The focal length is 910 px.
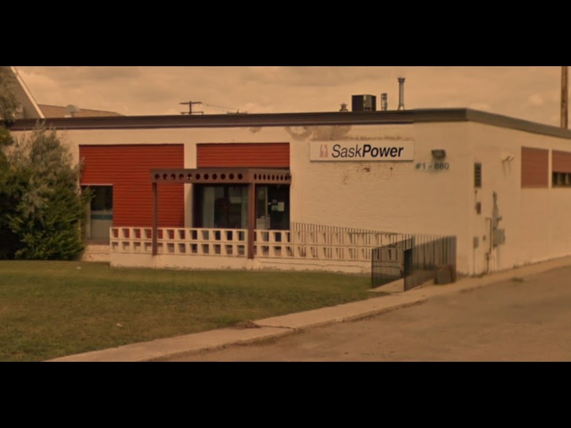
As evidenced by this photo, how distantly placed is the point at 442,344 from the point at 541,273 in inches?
675

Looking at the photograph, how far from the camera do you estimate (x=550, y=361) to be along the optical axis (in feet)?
41.5

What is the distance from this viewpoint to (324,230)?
30.8 meters

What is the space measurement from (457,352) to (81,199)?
76.9ft

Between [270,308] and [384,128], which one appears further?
[384,128]

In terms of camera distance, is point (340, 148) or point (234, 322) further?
point (340, 148)

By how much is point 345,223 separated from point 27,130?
43.4ft

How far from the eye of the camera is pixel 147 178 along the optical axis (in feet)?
111

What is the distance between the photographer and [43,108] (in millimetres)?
50592

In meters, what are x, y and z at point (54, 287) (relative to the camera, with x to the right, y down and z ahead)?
(-5.75, 1.83, 22.81)

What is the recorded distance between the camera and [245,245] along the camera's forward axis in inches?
1180

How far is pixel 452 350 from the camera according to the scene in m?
14.1

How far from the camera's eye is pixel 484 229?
30.1m

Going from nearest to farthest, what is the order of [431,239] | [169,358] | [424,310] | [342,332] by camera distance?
[169,358], [342,332], [424,310], [431,239]

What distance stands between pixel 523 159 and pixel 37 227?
18147 mm

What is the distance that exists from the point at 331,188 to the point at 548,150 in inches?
419

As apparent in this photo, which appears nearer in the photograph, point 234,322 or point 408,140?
point 234,322

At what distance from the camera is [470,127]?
2874cm

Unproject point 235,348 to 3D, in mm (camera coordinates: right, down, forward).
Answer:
(-786, 2131, 14504)

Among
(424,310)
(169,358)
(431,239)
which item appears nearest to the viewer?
(169,358)

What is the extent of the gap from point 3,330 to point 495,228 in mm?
19530

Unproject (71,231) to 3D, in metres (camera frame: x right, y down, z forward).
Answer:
(-7.98, 0.64, 34.24)

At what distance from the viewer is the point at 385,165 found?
3005 centimetres
